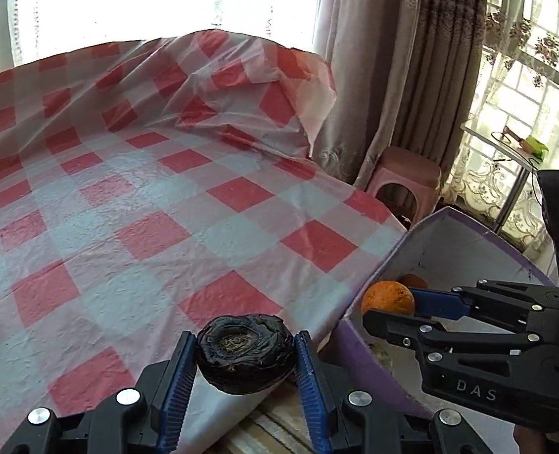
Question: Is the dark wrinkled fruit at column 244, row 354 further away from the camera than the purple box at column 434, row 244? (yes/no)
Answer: No.

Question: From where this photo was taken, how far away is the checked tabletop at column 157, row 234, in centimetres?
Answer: About 26.4 cm.

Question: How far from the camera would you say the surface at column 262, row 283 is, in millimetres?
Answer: About 237 mm.

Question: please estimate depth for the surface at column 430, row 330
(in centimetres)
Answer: About 13.8 cm.

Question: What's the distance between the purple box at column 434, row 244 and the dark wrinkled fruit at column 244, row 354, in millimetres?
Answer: About 413 mm.

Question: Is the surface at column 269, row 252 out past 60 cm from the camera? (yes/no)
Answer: No.

